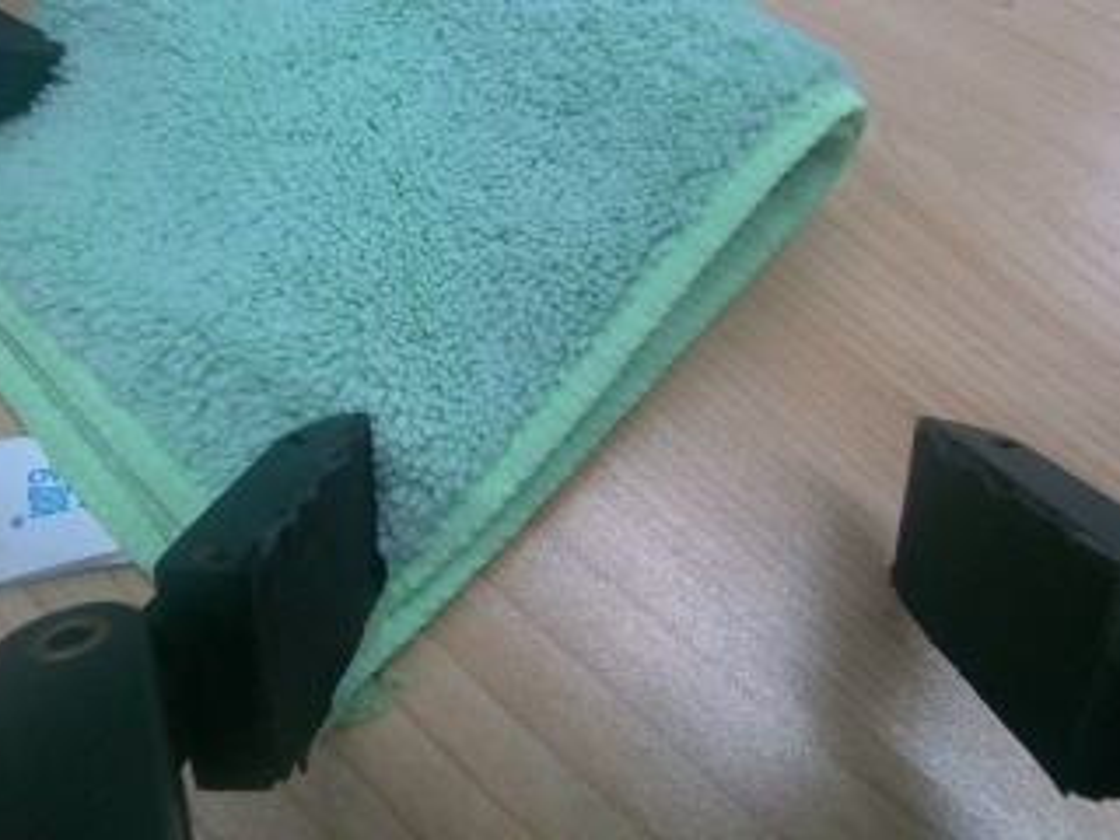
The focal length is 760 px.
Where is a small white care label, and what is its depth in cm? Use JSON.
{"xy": [36, 533], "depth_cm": 10.4}
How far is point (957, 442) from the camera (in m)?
0.08
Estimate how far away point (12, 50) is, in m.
0.12
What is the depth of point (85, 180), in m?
0.11
